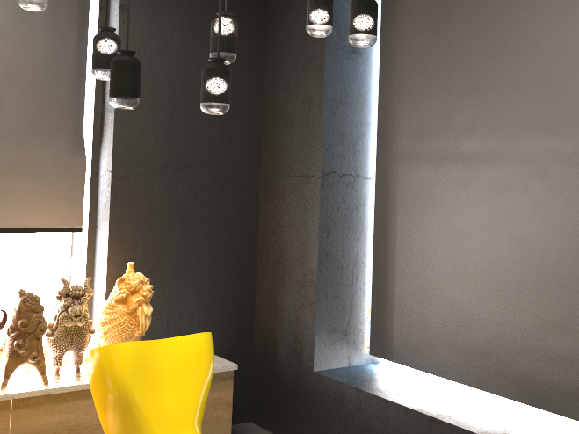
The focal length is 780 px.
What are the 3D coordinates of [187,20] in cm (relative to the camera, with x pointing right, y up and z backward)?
(-67, 129, -501)

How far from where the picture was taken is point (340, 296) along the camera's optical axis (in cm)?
504

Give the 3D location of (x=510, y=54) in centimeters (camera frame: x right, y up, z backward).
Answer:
(121, 89, -421)

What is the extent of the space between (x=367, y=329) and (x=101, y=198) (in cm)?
192

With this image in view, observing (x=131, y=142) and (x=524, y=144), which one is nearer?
(x=524, y=144)

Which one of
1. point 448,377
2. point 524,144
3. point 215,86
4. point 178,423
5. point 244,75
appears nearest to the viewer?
point 215,86

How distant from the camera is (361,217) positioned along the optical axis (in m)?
5.10

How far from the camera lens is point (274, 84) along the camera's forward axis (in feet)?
17.4

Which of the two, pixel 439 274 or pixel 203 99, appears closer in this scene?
pixel 203 99

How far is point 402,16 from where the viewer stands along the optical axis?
192 inches

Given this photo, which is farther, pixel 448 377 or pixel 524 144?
pixel 448 377

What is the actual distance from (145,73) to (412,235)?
6.43 feet

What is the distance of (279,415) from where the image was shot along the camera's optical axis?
525 cm

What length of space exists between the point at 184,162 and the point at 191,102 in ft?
1.31

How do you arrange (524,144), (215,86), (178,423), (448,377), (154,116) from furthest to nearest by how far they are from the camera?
1. (154,116)
2. (448,377)
3. (524,144)
4. (178,423)
5. (215,86)

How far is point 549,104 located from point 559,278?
0.89m

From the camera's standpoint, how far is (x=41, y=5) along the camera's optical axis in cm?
2980

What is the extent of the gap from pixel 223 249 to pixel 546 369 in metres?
2.21

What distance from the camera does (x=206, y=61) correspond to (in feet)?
16.8

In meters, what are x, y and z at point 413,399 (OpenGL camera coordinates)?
(0.69, -1.00, -4.44)

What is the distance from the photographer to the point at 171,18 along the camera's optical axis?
4.95 m

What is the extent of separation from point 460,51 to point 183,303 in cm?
238

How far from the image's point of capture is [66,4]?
4.76 metres
